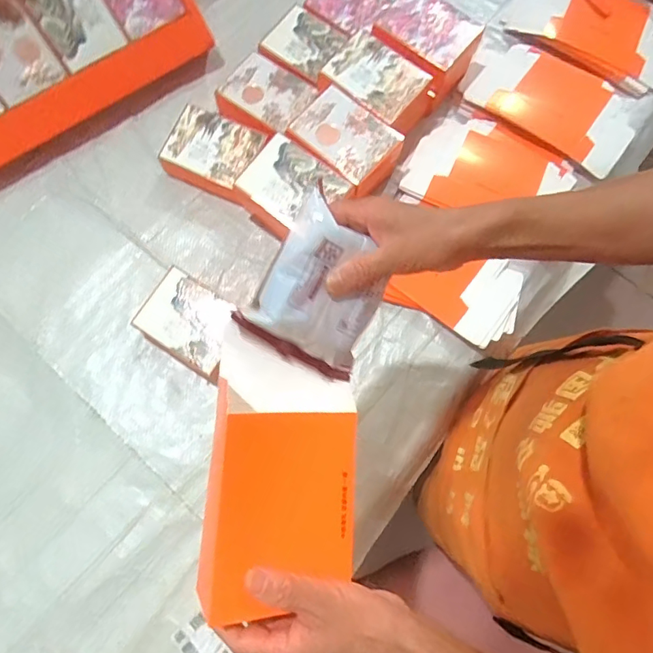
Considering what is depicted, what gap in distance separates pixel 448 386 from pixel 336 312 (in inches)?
14.63

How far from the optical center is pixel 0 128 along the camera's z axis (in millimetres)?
711

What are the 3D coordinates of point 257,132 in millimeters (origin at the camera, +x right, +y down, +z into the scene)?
(-101, -284, 712)

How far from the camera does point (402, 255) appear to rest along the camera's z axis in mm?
338

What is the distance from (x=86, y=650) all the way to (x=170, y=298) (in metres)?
0.442

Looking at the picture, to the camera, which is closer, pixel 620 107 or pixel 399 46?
pixel 399 46

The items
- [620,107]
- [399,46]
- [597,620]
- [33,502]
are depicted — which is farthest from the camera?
[620,107]

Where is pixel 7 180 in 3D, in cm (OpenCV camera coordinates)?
(-48.1, -22.0, 73.3)

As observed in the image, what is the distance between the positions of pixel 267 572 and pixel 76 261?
1.899 ft

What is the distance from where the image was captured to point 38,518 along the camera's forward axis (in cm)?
62.4

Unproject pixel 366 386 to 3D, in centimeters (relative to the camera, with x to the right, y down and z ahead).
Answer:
(5.5, 8.1, 66.2)

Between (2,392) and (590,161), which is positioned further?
(590,161)

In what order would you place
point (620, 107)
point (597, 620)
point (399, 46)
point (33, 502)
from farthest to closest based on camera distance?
point (620, 107) > point (399, 46) > point (33, 502) > point (597, 620)

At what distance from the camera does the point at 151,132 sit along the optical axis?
0.764 meters

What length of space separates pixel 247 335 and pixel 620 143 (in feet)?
2.317

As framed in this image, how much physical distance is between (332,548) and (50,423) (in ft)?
1.624

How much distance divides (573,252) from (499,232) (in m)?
0.066

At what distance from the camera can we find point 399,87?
2.252 ft

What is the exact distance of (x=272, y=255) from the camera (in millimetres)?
715

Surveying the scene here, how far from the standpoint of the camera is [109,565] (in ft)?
2.009

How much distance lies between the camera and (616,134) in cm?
74.8

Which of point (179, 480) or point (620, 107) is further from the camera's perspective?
point (620, 107)

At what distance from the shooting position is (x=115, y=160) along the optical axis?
2.458 feet
